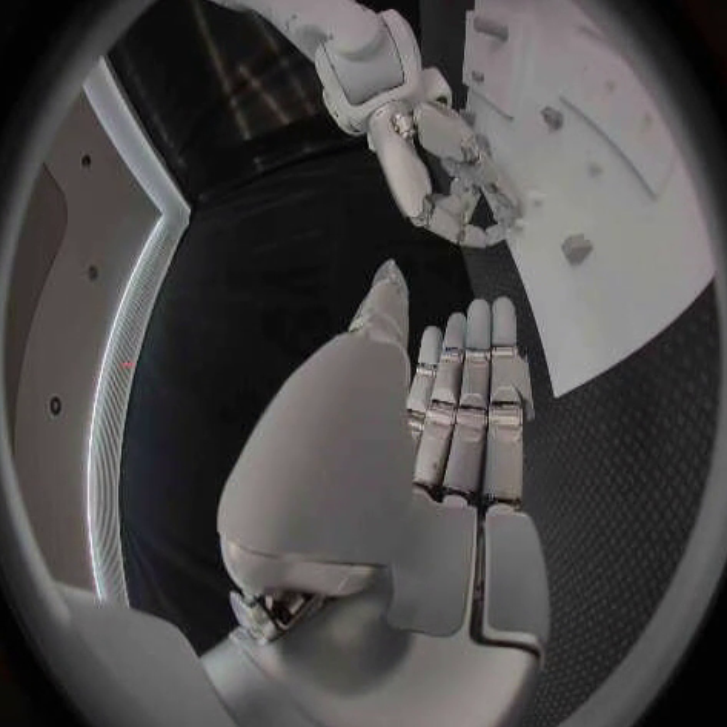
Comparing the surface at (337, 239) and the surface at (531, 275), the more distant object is the surface at (337, 239).
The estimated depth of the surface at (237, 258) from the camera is 1.000 metres.
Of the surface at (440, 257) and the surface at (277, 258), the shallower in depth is the surface at (440, 257).
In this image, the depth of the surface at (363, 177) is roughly 1.075 metres.
